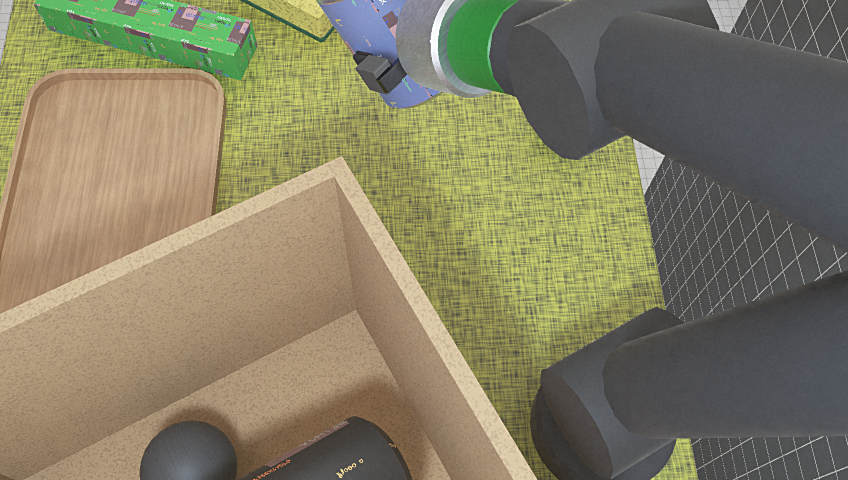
### From where this photo was taken, how far away is the box at column 158, row 31 in cm? No need to be exact. Reply in plain English.
The distance between the lens and the box at column 158, row 31 is 75 centimeters.

### From where this photo was taken, how far away is the spot at column 360, row 94 in cm? No need to be exact. Reply in plain English.
The distance between the lens and the spot at column 360, row 94 is 77 centimeters.

### From where this photo was taken, how far away is the spot at column 214, row 478 in cm? No need to be exact. Reply in plain English.
The distance between the lens and the spot at column 214, row 478 is 56 centimeters.

### From where this photo was taken, how far away is the spot at column 710, row 453 in cm? No need to be exact. Reply in plain English.
The distance between the lens and the spot at column 710, row 453 is 133 centimeters.

